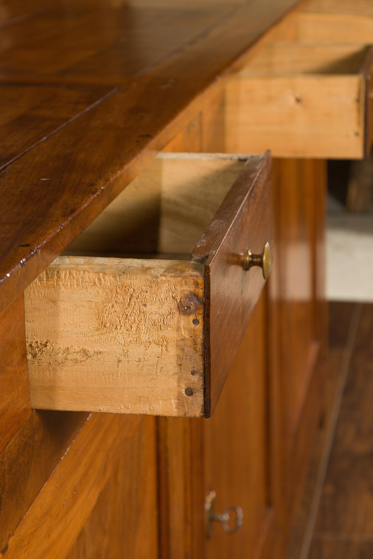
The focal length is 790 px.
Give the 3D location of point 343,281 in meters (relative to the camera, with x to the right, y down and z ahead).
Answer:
(0.68, 0.01, 3.39)

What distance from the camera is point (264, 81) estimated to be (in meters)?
1.05

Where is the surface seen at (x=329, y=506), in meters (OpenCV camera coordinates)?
(0.36, 0.58, 1.99)

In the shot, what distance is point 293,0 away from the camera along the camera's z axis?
155 centimetres

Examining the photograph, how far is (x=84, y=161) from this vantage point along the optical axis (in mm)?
587

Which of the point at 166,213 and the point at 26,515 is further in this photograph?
the point at 166,213

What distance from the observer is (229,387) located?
44.5 inches

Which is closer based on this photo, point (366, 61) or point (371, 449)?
point (366, 61)

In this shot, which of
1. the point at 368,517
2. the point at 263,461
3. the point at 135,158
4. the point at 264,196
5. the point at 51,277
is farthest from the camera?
the point at 368,517

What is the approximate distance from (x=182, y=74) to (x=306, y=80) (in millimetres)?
205

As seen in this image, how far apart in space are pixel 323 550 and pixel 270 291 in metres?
0.78

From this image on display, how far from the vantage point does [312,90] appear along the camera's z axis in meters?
1.03

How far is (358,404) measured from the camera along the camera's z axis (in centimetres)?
243

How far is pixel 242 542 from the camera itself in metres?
1.32

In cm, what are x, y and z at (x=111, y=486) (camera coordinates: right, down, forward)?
(-7, 19, 70)

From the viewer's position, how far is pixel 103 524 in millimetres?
688

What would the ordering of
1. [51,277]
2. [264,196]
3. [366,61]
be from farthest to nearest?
[366,61] > [264,196] > [51,277]

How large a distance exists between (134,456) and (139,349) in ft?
0.97

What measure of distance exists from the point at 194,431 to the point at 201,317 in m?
0.48

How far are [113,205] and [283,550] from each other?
1.15 metres

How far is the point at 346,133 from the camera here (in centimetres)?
104

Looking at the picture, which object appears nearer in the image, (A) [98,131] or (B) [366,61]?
(A) [98,131]

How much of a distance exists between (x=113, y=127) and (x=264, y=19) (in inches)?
28.6
